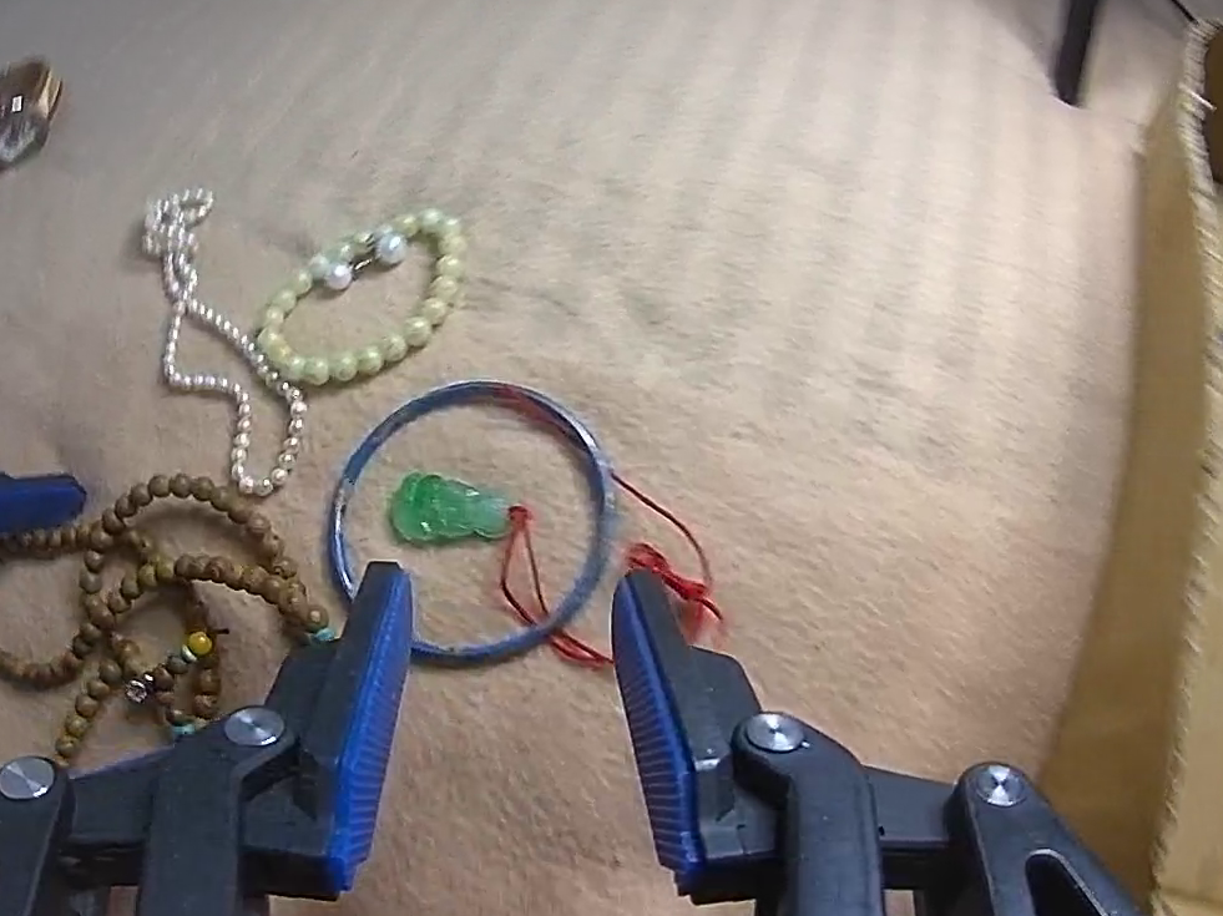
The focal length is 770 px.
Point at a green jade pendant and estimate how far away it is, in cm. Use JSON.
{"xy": [428, 510], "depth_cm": 18.8}
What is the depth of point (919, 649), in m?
0.151
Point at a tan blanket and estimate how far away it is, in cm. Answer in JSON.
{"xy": [788, 212], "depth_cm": 21.1}
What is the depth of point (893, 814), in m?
0.064
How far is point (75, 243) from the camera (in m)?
0.260
